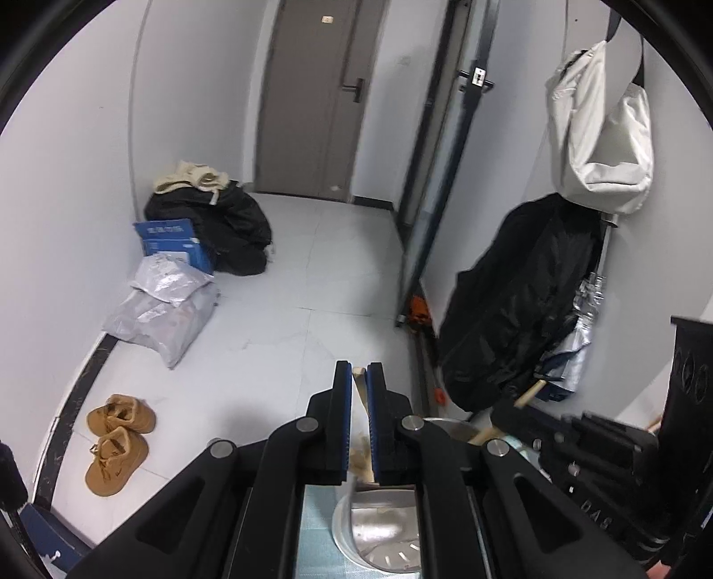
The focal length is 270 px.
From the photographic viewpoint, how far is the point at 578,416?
1.112 ft

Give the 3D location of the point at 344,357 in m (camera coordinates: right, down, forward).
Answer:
(-0.043, 0.193, 0.994)

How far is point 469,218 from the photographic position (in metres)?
0.871

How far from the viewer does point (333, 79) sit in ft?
5.308

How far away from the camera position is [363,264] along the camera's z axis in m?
1.532

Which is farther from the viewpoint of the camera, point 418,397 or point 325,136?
point 325,136

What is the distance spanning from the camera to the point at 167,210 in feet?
2.769

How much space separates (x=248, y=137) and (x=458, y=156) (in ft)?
6.268

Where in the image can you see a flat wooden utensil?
(360,392)

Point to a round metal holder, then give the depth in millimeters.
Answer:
[379, 530], 222 millimeters

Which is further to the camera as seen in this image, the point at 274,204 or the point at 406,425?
the point at 274,204

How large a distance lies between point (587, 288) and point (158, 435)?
3.530ft

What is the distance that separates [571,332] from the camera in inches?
13.19

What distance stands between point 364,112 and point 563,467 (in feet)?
7.708

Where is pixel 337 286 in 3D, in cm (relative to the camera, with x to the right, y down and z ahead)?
(-8.8, -8.6, 132.5)

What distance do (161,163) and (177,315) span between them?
0.728 meters

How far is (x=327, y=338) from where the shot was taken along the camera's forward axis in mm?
1050

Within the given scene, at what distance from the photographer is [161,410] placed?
65.6 centimetres

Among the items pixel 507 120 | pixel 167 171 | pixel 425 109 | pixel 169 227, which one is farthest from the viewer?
pixel 425 109
